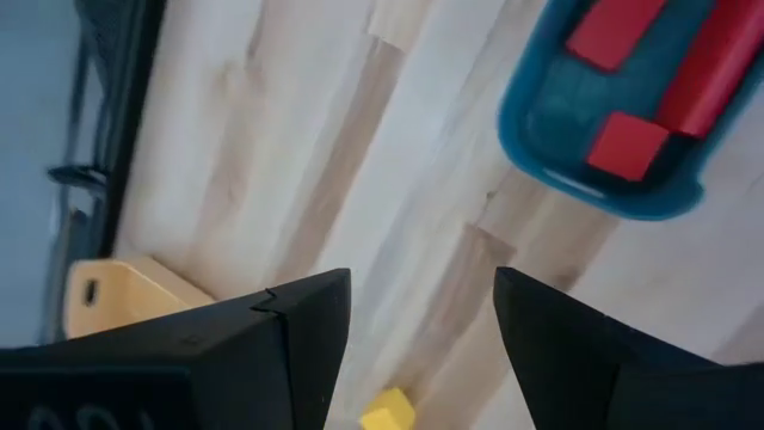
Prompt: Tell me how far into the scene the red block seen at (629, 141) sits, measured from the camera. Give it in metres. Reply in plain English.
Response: The red block seen at (629, 141) appears at a camera distance of 0.206m.

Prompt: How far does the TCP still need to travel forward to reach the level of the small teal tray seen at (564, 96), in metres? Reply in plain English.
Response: Along where the gripper points, the separation between its tips and the small teal tray seen at (564, 96) is 0.154m.

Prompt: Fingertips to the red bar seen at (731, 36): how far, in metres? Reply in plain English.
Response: The gap between the jaw tips and the red bar seen at (731, 36) is about 0.204m.

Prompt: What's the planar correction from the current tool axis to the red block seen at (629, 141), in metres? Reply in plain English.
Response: To aim the arm at the red block seen at (629, 141), jog it 0.121m to the right and 0.024m up.

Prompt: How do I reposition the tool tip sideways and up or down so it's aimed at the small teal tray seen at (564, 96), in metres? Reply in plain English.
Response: The sideways and vertical offset from the gripper's axis to the small teal tray seen at (564, 96) is 0.100m to the right and 0.045m up.

